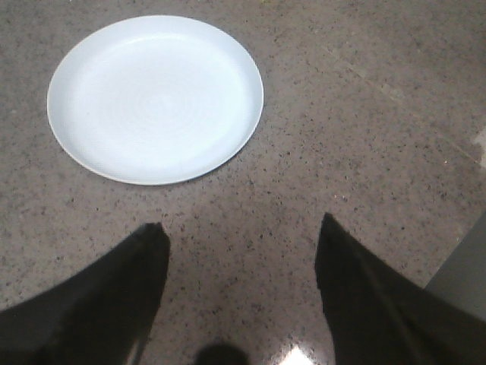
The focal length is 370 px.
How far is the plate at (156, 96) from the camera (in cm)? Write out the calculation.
Actual size ~ 18.5 cm
Edge pixels: (47, 99), (263, 99)
Size in the image = 263 - 47 = 216 px
Distance from the camera = focal length * actual size / size in the image = 370 * 18.5 / 216 = 31.7 cm
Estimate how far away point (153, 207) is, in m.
0.297
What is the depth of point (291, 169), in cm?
32.1
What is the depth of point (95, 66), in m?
0.353
